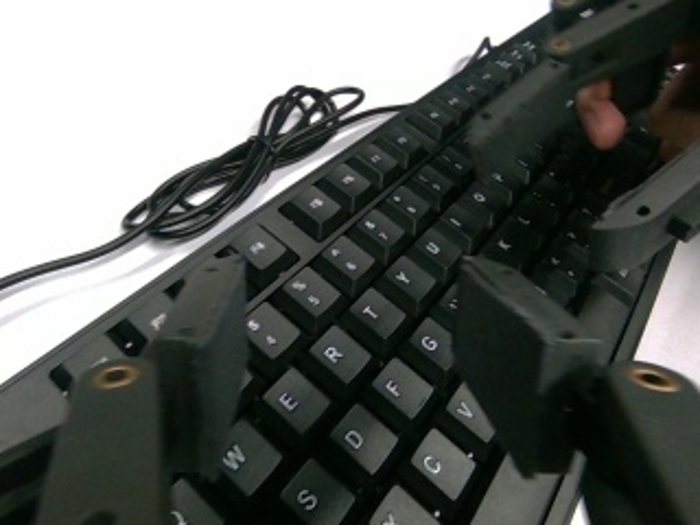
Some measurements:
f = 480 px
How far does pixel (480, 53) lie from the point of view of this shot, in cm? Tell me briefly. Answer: In this image, the depth of pixel (480, 53) is roughly 28.7 centimetres.
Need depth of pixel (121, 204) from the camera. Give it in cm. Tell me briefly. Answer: The distance between the lens and pixel (121, 204) is 17.4 centimetres.
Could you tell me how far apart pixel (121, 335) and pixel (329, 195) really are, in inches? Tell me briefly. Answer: The straight-line distance between pixel (121, 335) and pixel (329, 195) is 3.4 inches.
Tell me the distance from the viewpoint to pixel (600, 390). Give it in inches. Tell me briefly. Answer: Pixel (600, 390) appears at a camera distance of 2.7 inches.
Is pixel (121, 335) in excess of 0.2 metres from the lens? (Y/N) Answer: N
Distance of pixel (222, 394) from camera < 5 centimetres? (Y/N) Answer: N
